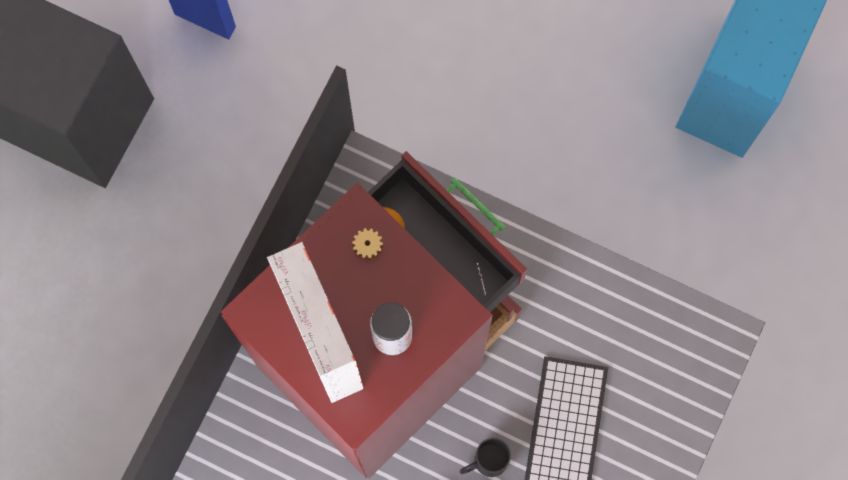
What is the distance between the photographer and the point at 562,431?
3.249 m

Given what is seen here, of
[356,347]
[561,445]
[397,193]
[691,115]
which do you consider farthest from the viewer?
[691,115]

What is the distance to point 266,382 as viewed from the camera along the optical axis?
328.9 centimetres

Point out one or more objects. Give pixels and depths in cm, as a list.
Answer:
- jar (391,328): 256.2 cm
- gear (365,239): 271.9 cm

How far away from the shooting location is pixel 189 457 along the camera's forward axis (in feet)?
10.683

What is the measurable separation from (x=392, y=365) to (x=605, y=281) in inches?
30.60

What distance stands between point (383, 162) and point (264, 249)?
1.357 feet

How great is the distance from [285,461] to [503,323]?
52.0cm

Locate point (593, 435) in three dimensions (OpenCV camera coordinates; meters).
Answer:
(0.336, 0.388, 3.250)

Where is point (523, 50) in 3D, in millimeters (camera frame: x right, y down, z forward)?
(256, -488, 4214)

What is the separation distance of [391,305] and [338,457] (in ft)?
2.525

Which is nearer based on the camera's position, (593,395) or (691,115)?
(593,395)

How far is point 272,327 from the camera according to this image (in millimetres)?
2707

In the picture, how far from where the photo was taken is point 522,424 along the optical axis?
3.269m

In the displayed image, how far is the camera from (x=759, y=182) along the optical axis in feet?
13.565

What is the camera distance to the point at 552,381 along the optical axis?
3271 mm

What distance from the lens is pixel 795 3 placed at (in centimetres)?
374.6

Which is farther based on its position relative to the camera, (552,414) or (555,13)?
(555,13)
